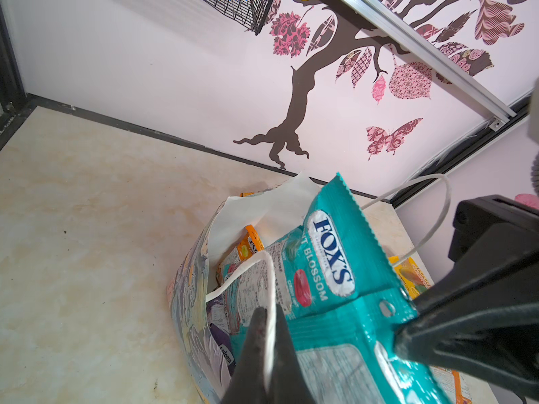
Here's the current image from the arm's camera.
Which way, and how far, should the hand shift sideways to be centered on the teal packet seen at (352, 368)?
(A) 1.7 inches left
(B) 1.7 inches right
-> B
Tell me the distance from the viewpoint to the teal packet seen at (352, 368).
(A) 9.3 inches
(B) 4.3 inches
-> B
